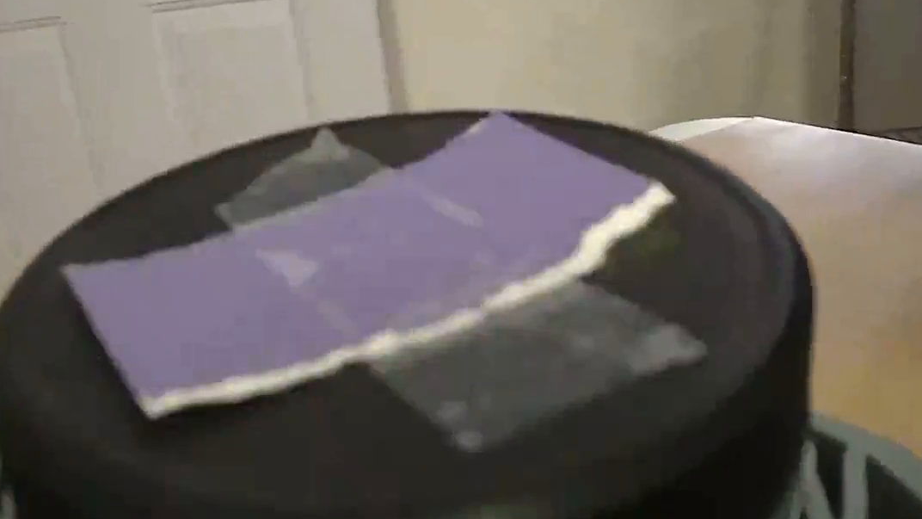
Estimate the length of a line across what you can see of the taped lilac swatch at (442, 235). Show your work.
Real size ≈ 5.1 cm
Opposite edges: (109, 357), (628, 168)
Size in pixels = √((628 − 109)² + (357 − 168)²) = 552 px
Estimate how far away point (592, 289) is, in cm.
6.6
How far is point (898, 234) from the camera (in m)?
0.29
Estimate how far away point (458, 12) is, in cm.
104.9
